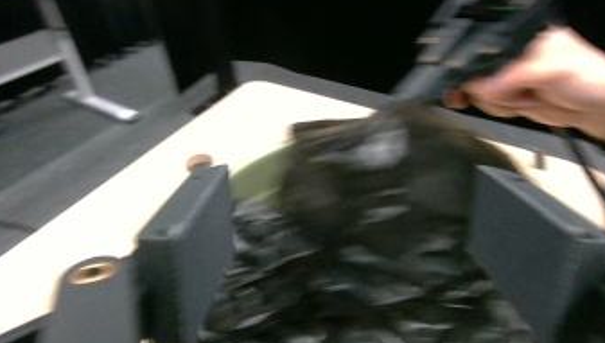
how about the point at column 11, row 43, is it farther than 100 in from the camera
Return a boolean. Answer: false
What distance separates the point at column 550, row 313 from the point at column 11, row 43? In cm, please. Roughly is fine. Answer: approx 223 cm
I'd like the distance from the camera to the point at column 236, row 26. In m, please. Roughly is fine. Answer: Roughly 1.64 m.
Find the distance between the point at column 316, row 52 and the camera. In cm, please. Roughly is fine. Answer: Approximately 148 cm.
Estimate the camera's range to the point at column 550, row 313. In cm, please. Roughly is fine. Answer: I'd estimate 7 cm.
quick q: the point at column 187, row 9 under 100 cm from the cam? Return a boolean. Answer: false
